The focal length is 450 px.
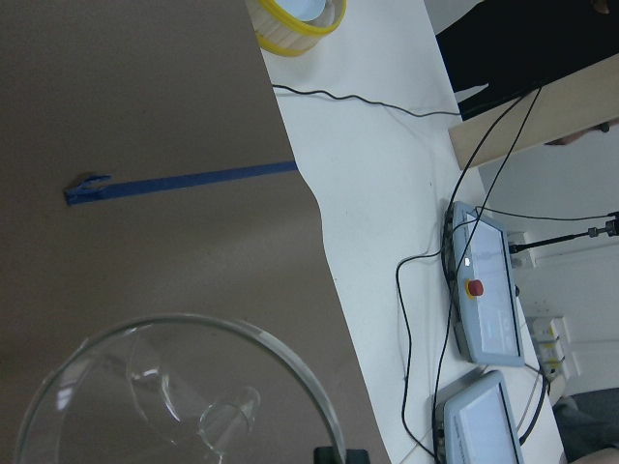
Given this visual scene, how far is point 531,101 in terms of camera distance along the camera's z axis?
0.860 m

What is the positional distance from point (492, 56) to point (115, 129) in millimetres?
1197

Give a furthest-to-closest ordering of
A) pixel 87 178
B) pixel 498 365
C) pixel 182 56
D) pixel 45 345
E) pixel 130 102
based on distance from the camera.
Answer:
pixel 498 365 → pixel 182 56 → pixel 130 102 → pixel 87 178 → pixel 45 345

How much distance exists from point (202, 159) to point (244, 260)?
0.092 meters

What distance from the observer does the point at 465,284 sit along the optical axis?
80.8 centimetres

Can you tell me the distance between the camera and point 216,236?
371mm

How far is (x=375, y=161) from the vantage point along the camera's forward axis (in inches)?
29.71

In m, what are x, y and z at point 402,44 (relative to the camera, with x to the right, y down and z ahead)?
(0.191, -0.387, 0.919)

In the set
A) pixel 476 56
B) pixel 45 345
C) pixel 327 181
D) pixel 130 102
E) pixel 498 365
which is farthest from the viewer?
pixel 476 56

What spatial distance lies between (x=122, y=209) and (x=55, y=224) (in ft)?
0.150

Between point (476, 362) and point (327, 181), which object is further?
point (476, 362)

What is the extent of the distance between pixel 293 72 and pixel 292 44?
0.044m

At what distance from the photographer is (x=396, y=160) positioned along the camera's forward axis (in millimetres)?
801

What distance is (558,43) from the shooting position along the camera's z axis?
44.18 inches

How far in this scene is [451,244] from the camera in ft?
2.720

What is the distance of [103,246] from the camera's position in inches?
12.05

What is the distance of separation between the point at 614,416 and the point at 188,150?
157.6cm

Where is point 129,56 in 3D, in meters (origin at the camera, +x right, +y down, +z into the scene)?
(-0.143, -0.140, 0.355)

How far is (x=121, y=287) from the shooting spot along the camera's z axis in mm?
308

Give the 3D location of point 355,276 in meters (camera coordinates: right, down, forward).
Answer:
(0.067, 0.063, 0.652)

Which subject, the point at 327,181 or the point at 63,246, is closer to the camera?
the point at 63,246

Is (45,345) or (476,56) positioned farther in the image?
(476,56)

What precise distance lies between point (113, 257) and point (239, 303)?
0.107m
